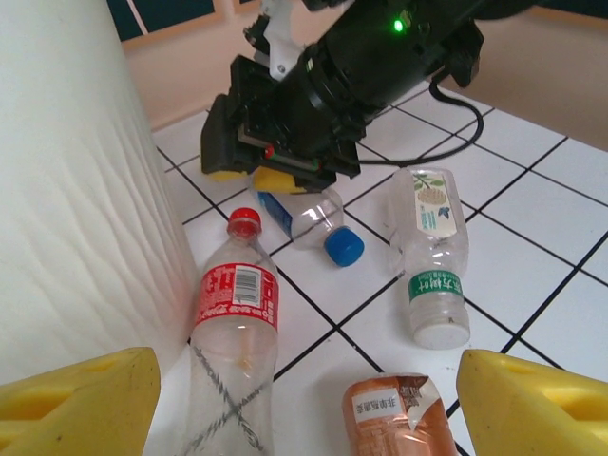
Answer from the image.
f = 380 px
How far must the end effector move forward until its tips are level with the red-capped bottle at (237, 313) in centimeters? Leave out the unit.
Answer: 13.5
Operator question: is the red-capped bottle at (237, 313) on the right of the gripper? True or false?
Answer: false
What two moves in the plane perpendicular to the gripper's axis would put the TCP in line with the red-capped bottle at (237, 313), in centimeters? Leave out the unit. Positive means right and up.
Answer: (-4.6, -9.2)
